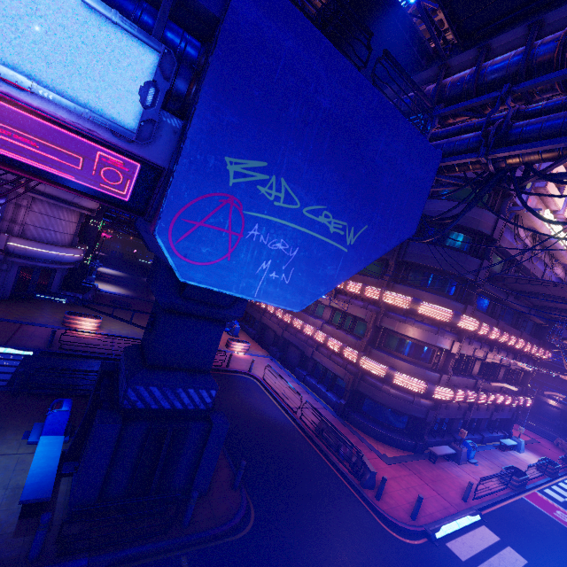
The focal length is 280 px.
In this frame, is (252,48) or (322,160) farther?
(322,160)

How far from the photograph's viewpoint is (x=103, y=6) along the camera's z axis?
4.16m

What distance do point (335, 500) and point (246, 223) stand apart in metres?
12.4

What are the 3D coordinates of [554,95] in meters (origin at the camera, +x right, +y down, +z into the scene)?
(9.90, -6.89, 10.38)

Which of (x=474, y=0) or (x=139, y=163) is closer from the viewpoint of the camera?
(x=139, y=163)

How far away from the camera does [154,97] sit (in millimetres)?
4840

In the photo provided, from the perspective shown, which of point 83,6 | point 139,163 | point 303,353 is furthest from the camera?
point 303,353

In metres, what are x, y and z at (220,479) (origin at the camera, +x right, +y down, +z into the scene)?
(-2.41, 7.48, 10.80)

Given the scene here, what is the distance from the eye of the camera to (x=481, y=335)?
61.9ft

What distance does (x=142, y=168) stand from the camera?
18.1 feet

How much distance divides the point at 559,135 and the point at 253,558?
50.2ft

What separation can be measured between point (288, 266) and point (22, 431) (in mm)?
11238

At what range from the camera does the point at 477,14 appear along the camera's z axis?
9.95m

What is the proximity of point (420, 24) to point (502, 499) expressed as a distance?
90.1 ft

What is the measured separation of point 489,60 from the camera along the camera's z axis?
35.9 feet

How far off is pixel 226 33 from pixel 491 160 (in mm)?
9198

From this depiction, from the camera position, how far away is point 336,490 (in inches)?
500

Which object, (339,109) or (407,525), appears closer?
(339,109)

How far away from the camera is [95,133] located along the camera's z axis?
4.86 metres

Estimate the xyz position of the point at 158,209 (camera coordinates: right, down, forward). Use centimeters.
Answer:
(-268, -158, 606)

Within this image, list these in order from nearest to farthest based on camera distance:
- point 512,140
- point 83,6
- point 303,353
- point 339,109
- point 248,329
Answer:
point 83,6, point 339,109, point 512,140, point 303,353, point 248,329

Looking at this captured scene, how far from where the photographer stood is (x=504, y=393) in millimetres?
23797

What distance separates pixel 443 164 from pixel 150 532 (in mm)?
15340
